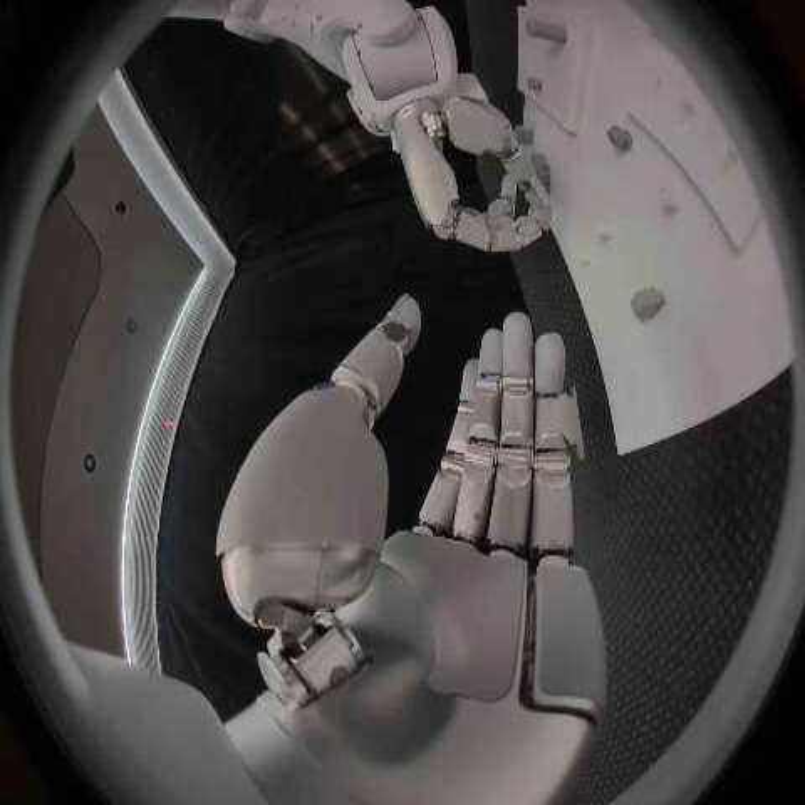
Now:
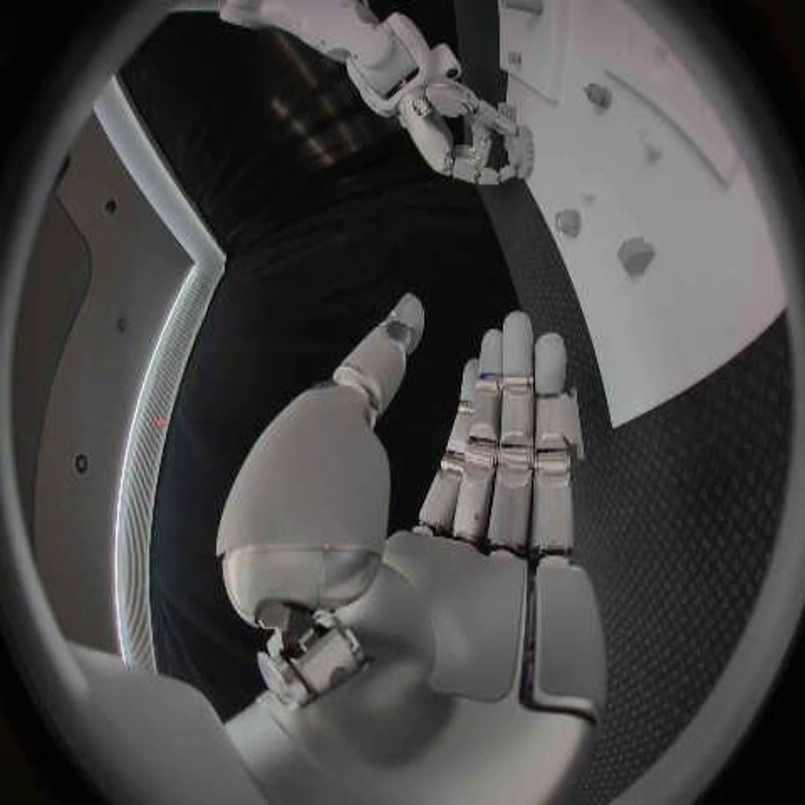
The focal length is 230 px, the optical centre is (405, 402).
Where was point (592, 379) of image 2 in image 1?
[601, 408]
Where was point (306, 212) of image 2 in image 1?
[315, 218]
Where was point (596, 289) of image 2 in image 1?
[607, 324]
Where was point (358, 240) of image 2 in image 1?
[368, 248]
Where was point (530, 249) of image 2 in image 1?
[543, 272]
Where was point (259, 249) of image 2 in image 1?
[268, 253]
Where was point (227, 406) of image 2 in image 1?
[236, 410]
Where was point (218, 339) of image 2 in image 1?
[227, 342]
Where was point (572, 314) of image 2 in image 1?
[584, 343]
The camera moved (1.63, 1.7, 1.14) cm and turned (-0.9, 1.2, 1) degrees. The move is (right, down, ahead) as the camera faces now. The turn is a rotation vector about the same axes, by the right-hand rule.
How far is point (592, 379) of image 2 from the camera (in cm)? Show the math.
In image 1: (601, 408)
Lens distortion: too large to triangulate
Estimated depth ≈ 18.9 cm
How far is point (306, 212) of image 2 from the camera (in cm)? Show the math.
In image 1: (315, 218)
Lens distortion: too large to triangulate
Estimated depth ≈ 140.6 cm
